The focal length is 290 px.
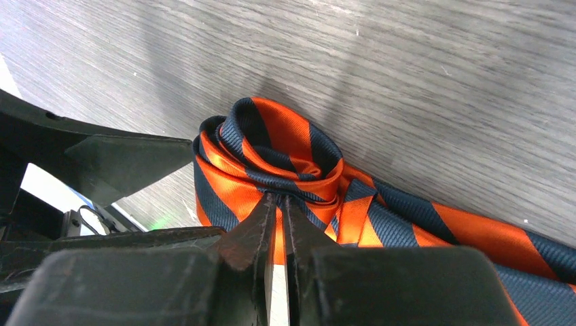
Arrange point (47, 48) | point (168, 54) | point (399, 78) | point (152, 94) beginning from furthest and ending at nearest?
point (47, 48)
point (152, 94)
point (168, 54)
point (399, 78)

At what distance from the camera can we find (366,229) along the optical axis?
133mm

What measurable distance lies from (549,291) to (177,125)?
217 mm

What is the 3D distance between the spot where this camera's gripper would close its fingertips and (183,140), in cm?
8.3

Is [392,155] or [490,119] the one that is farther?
[392,155]

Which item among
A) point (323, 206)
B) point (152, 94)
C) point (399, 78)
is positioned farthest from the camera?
point (152, 94)

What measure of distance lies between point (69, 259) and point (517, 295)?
0.141 meters

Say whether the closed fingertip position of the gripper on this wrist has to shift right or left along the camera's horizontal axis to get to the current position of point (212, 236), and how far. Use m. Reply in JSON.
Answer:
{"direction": "left", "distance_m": 0.031}

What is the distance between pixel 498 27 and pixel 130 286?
0.114m

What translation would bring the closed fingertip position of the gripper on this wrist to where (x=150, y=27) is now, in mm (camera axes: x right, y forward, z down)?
(-78, 28, -103)

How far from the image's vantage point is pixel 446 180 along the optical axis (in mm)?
121

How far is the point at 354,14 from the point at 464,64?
0.043 metres

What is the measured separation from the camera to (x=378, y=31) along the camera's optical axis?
0.108m

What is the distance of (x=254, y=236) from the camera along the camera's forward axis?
91mm

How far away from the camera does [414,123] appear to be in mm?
117

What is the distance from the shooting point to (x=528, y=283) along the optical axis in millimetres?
107

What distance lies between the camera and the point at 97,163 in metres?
0.174

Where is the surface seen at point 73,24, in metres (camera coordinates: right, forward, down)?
(-0.163, 0.225, -0.111)

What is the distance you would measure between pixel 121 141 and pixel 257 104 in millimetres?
91

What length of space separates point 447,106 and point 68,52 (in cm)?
29.8

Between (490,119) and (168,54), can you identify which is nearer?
(490,119)

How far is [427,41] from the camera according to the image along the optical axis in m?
0.101

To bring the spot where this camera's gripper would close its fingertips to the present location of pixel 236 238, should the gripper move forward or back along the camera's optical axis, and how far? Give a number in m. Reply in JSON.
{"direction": "back", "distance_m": 0.060}

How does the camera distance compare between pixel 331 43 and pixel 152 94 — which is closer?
pixel 331 43

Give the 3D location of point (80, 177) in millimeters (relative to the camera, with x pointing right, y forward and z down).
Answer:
(-123, 176, 7)

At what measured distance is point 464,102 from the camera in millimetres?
103

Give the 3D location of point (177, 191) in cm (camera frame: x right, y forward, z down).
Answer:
(-9.7, 26.6, 2.3)
